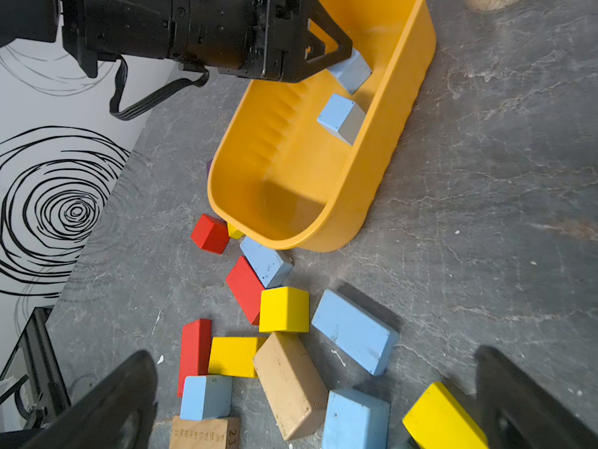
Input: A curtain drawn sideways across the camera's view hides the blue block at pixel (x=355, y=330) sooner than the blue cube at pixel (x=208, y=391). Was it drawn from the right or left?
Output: Right
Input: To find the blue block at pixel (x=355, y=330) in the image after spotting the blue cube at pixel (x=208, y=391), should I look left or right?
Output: Right
